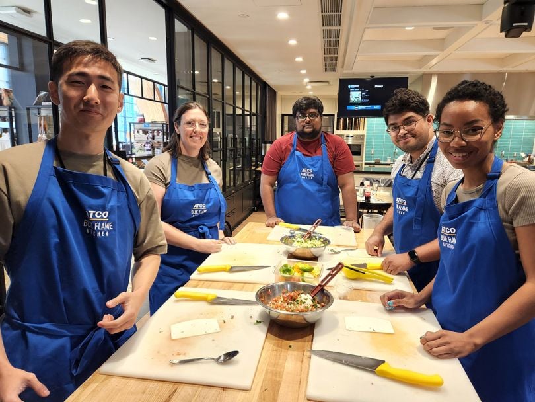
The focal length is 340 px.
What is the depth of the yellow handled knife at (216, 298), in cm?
119.9
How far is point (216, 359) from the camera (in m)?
0.891
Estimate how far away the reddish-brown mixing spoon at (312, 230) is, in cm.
183.9
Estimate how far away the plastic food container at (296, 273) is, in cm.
140.3
